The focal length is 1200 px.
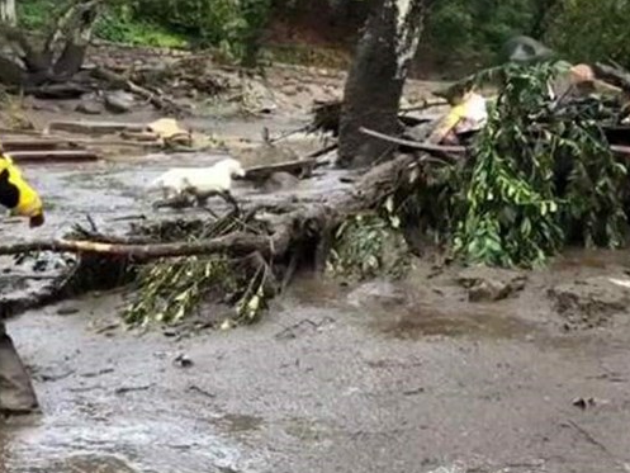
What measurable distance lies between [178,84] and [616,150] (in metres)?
16.2

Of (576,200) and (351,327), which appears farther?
(576,200)

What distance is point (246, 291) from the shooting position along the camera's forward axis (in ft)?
24.0

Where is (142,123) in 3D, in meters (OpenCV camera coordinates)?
(-2.93, -1.92, 20.28)

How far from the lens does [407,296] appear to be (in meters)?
7.66

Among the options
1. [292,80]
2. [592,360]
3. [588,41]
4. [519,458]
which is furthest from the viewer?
[292,80]

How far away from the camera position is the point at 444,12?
105 ft

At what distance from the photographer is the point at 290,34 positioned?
106ft

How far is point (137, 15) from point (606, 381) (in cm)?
2293

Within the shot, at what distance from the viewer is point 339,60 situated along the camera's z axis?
32.0 metres

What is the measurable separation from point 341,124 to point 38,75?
37.3ft

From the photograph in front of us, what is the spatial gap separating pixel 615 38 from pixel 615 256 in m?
13.1

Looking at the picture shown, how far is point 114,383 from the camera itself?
6052mm

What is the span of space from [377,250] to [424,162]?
3.28 ft

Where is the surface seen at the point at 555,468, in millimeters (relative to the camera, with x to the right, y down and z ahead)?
(986, 951, 4916)

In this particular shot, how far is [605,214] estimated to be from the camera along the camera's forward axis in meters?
8.89

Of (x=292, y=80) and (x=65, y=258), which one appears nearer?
(x=65, y=258)

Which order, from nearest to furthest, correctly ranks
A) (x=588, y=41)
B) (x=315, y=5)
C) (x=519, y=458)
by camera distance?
(x=519, y=458)
(x=588, y=41)
(x=315, y=5)

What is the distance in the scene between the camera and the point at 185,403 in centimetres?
574

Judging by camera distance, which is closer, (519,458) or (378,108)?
(519,458)

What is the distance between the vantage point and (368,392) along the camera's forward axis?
5894mm

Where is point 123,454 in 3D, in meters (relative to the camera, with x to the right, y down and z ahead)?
(-0.81, 0.92, 5.01)

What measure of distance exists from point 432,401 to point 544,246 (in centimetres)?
304
